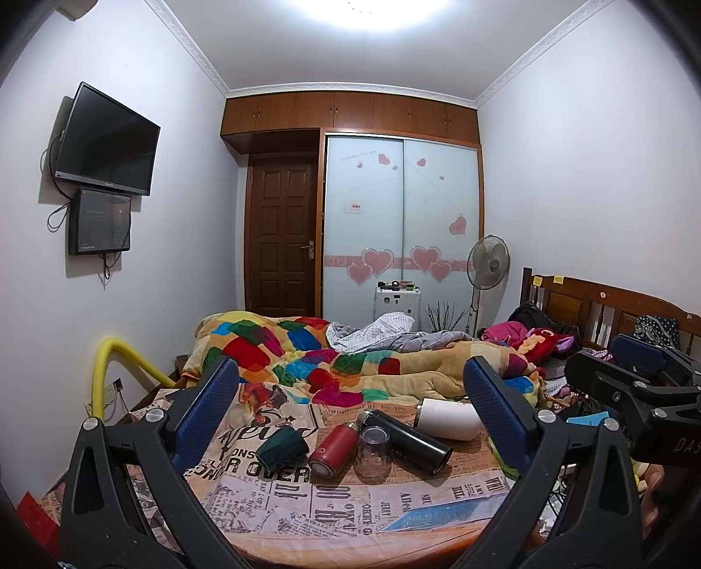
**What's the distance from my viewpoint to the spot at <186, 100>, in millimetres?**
1397

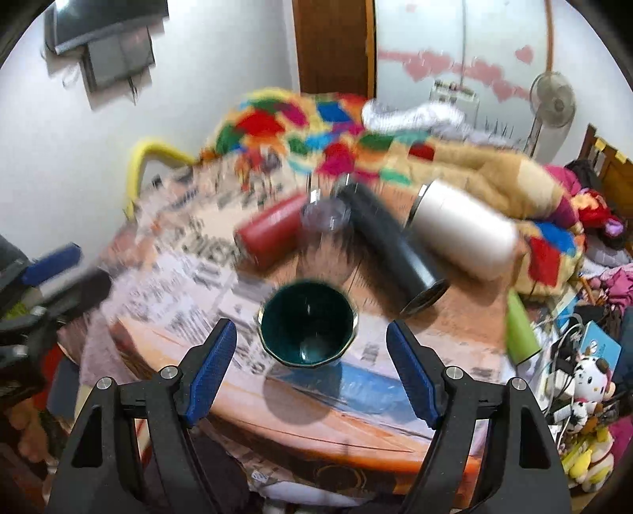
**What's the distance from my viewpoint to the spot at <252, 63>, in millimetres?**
1601

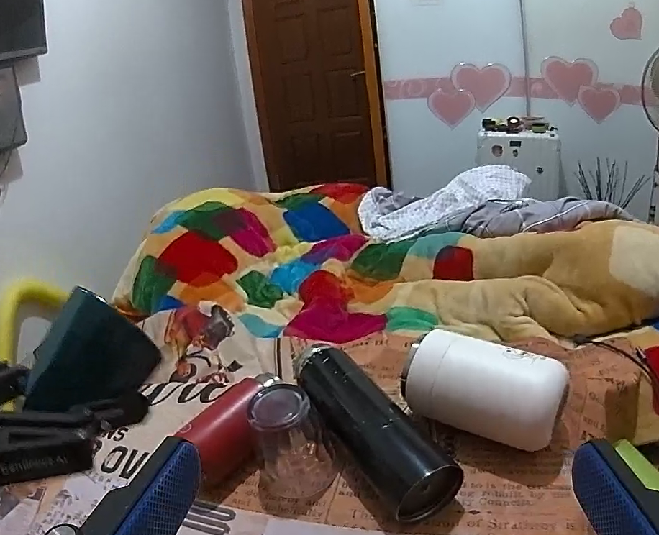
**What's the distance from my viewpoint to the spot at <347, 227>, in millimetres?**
1156

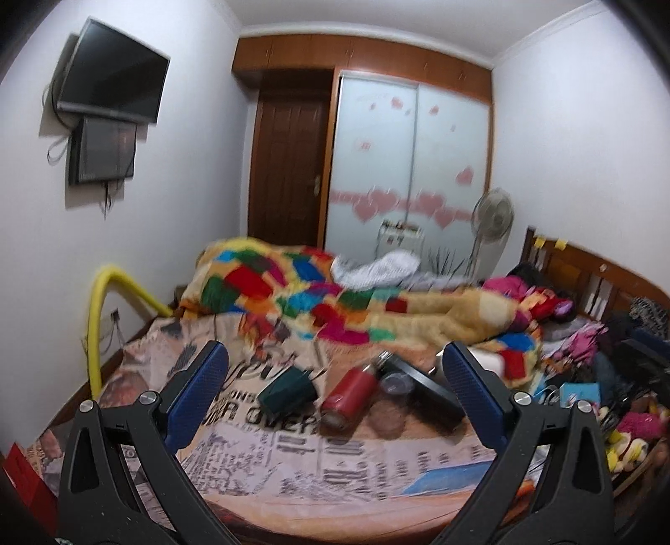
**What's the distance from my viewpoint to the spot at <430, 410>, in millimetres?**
365

